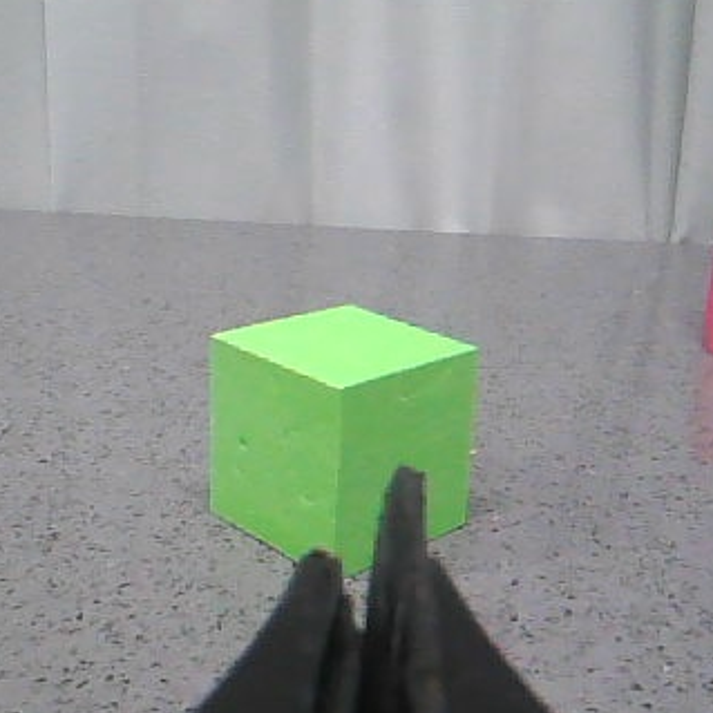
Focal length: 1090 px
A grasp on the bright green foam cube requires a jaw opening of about 3.2 inches.
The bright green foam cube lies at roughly 12.0 inches from the camera.
